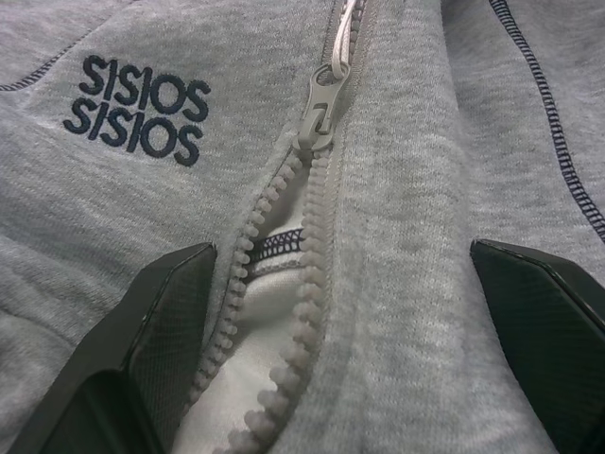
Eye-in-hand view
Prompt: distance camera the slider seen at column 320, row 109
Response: It's roughly 106 mm from the lens.

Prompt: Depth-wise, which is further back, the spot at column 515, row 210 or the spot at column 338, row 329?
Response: The spot at column 515, row 210, it's more distant.

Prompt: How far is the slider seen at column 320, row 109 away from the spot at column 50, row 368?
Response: Roughly 90 mm in a straight line.

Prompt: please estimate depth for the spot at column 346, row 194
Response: Maybe 92 mm.

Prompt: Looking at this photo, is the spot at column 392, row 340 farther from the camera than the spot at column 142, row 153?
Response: No

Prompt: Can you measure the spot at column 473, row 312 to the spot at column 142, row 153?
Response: Looks like 99 mm.

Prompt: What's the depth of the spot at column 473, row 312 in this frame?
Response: Roughly 84 mm from the viewpoint.

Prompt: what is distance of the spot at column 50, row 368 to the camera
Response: Its depth is about 76 mm.

